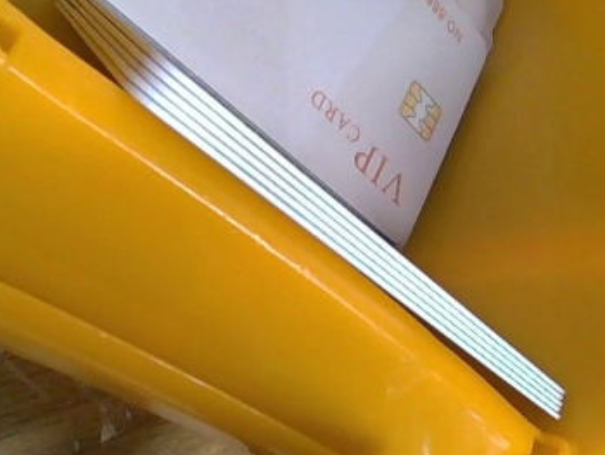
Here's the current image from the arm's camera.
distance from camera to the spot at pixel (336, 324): 7.7cm.
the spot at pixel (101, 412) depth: 10.1cm.
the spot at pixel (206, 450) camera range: 11.3cm.
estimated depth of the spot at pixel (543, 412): 10.4cm.
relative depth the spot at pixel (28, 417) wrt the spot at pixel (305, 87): -3.2cm.
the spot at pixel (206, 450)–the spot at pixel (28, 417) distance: 3.1cm.
